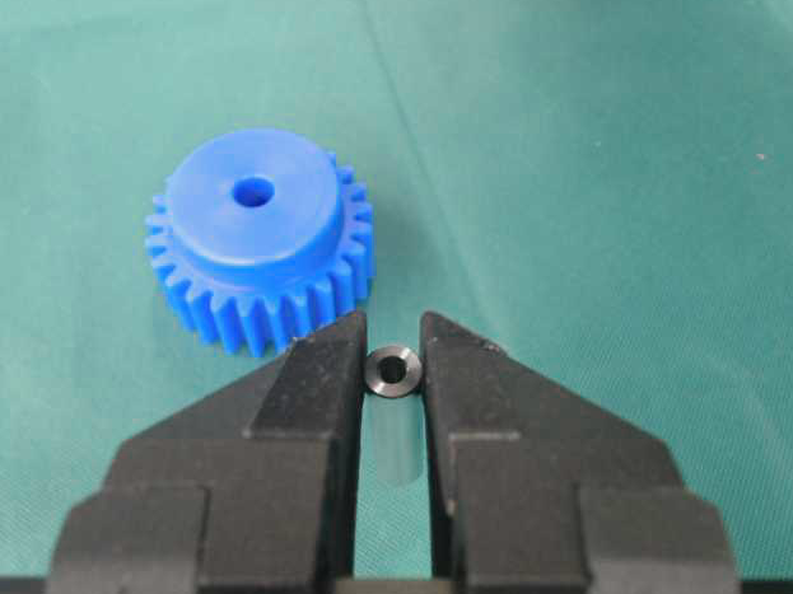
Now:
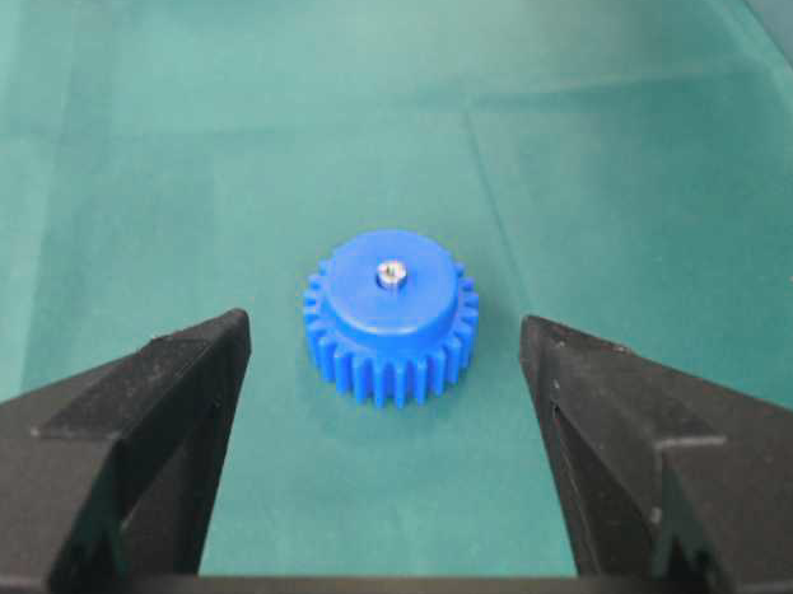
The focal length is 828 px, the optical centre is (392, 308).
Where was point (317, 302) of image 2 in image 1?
[164, 229]
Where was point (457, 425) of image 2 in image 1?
hidden
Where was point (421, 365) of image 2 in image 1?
[301, 301]
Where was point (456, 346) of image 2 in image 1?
[345, 273]
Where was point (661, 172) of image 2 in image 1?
[595, 38]
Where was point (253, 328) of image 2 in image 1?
[95, 270]
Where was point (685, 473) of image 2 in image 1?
on the gripper
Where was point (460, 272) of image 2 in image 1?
[347, 178]
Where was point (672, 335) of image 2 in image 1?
[618, 236]
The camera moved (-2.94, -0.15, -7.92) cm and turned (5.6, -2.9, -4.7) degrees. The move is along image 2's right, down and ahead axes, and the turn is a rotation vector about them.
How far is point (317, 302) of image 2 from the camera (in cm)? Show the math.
Same point in image 1: (164, 229)
Lens distortion: small
Without the rotation = (164, 229) rotated by (-5.6, 2.9, 4.7) degrees = (213, 294)
Disparity in x = 213 − 317 = -104 px
Pixels from centre = 213 − 392 = -179 px
Depth = (focal length × move right − pixels from centre × move ahead) ÷ disparity = (828 × (-2.94) − (-179) × (-7.92)) ÷ (-104) = (-2434.32 − 1417.68) ÷ (-104) = -3852 ÷ (-104) = 37.0 cm
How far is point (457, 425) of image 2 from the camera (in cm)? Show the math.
Same point in image 1: hidden, so can't triangulate
Depth ≈ 36.6 cm
